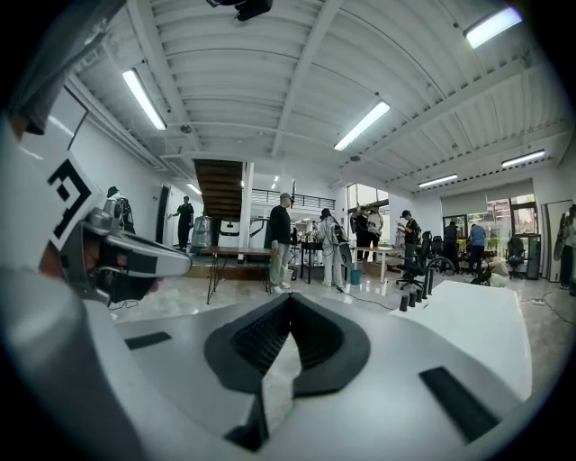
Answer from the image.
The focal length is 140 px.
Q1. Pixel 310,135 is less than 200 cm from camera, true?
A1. no

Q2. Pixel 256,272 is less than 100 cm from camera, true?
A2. no

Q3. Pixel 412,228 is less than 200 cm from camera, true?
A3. no

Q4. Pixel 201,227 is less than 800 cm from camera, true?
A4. yes

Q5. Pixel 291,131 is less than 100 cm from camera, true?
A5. no

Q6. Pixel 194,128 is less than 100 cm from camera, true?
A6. no

